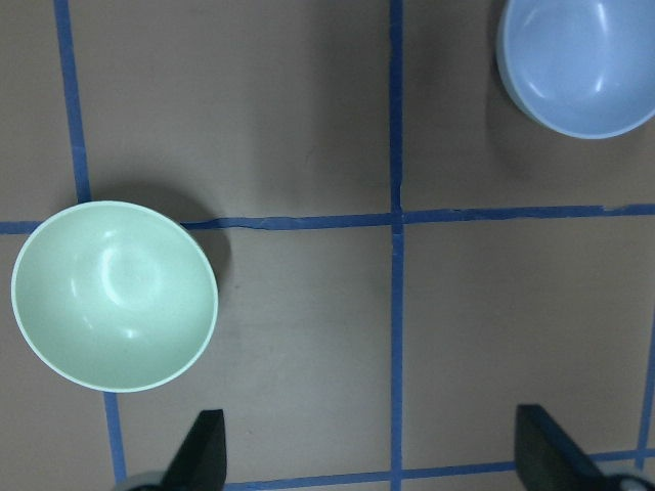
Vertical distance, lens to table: 37.7 cm
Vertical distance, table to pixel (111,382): 4.9 cm
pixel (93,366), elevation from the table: 4.3 cm
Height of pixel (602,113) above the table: 3.4 cm
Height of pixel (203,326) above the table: 4.2 cm
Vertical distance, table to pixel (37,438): 0.0 cm
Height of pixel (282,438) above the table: 0.0 cm
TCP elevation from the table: 23.4 cm
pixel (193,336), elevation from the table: 3.9 cm
